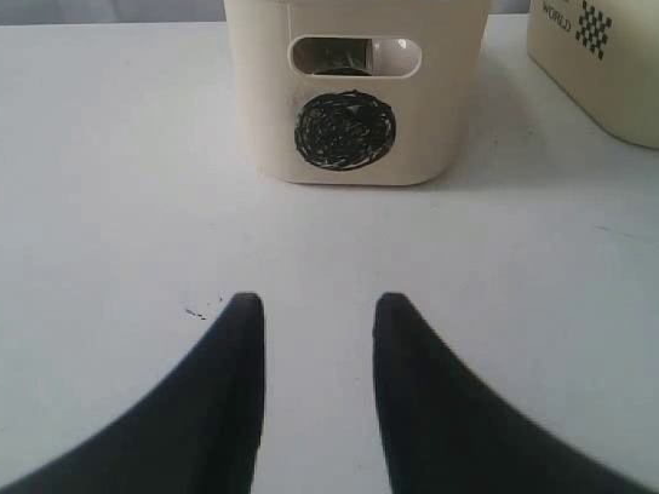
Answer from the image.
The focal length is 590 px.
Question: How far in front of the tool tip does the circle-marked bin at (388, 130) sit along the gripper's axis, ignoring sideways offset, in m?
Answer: 0.275 m.

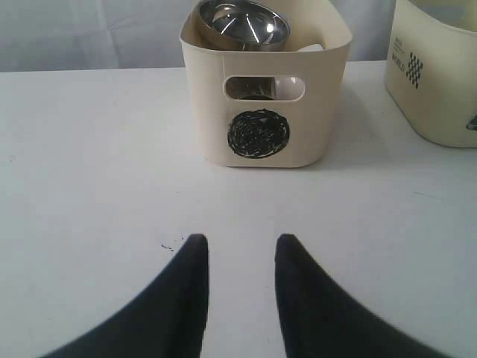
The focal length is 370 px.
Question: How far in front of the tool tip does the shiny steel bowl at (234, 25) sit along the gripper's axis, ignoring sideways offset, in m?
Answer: 0.410 m.

